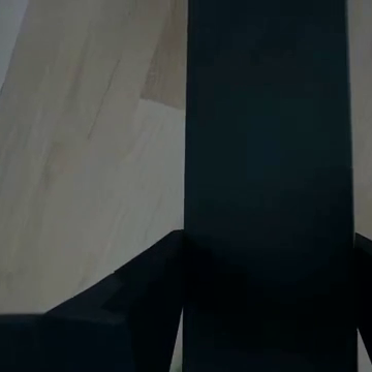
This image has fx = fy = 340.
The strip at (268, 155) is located 3 centimetres from the end effector's fingertips.
